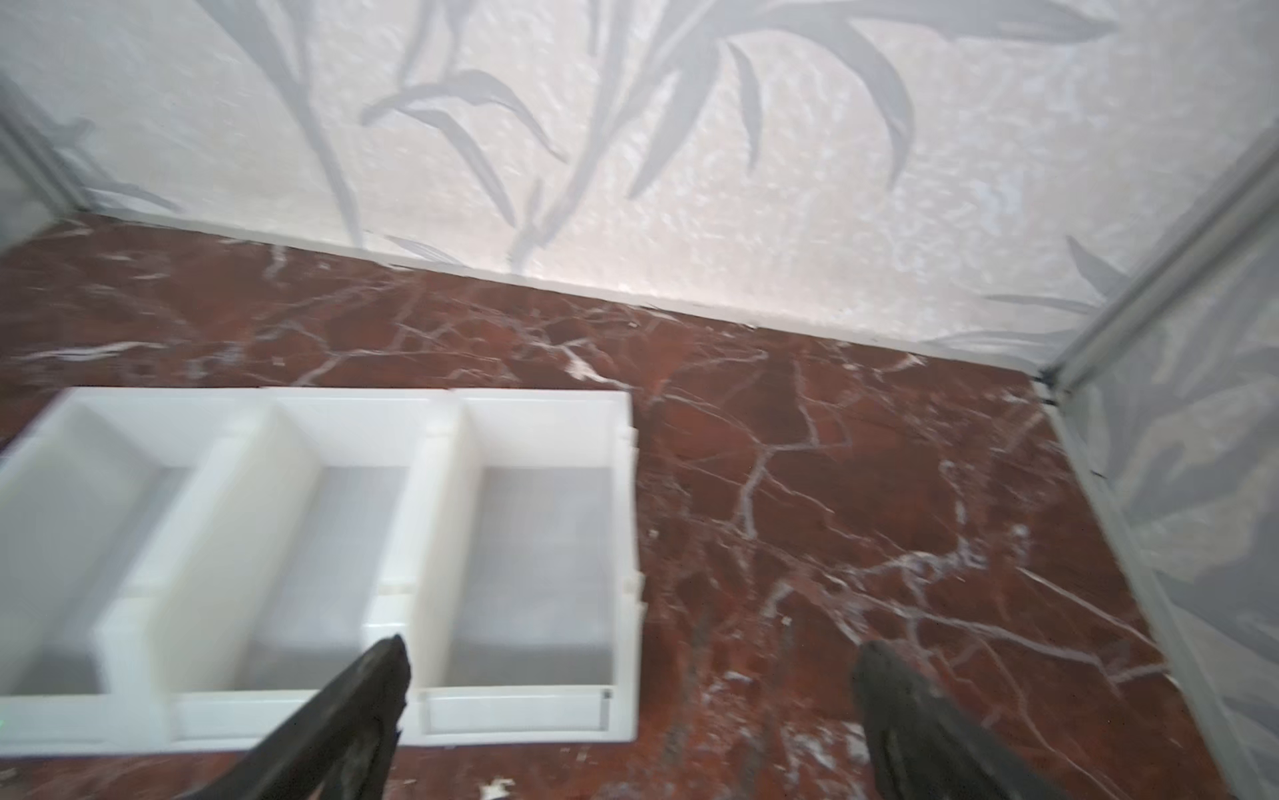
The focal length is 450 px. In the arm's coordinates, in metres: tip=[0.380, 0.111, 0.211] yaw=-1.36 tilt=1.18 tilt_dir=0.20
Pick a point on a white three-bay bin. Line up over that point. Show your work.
White three-bay bin: at (233, 531)
Going straight down, the gripper lands at: (612, 759)
Offset right in the image ≈ -0.220 m
Offset up in the image ≈ 0.096 m
Image right, in the arm's axes = (cos(yaw), sin(yaw)) = (cos(-1.36), sin(-1.36)) = (0.209, -0.978)
Image up, in the arm's axes = (-sin(yaw), cos(yaw)) = (0.978, 0.209)
Move = offset right * image right + offset up * image up = -0.220 * (0.209, -0.978) + 0.096 * (0.978, 0.209) = (0.048, 0.235) m
Target = tip + move = (0.380, 0.111) + (0.048, 0.235) = (0.428, 0.346) m
Distance to move = sqrt(0.048^2 + 0.235^2) = 0.240 m
Lined up already (within 0.02 m)? 0.240 >= 0.02, so no
